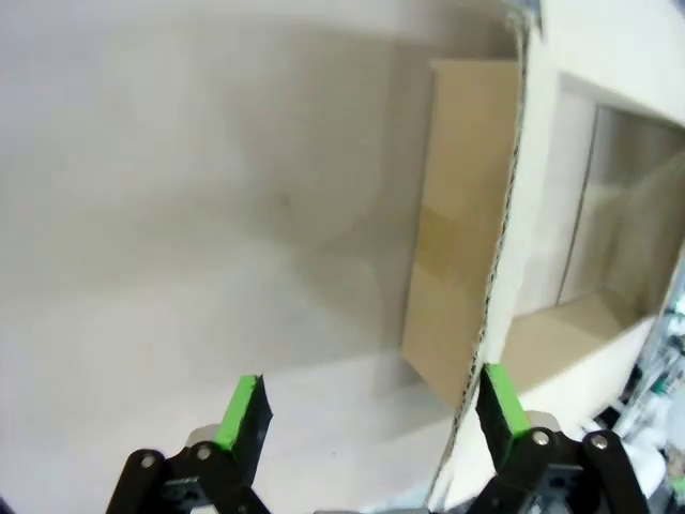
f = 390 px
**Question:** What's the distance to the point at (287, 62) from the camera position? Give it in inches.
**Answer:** around 8 inches

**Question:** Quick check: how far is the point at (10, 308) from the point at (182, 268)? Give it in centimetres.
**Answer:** around 13 centimetres

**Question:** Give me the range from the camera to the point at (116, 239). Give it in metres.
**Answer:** around 0.21 metres

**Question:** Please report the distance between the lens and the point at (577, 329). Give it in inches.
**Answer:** around 15 inches

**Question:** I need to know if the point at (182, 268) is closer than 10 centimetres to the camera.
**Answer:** no

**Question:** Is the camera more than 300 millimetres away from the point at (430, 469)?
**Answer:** yes

